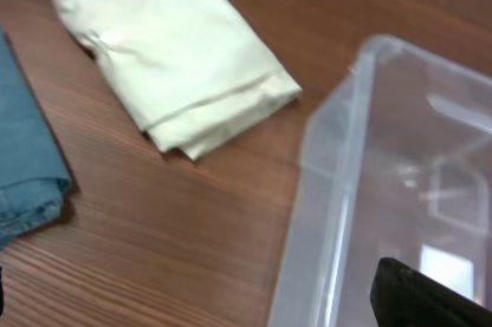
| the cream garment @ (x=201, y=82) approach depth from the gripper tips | 31 cm |
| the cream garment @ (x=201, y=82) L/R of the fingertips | right |
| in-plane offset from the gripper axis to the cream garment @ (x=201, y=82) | right 1 cm / down 5 cm |
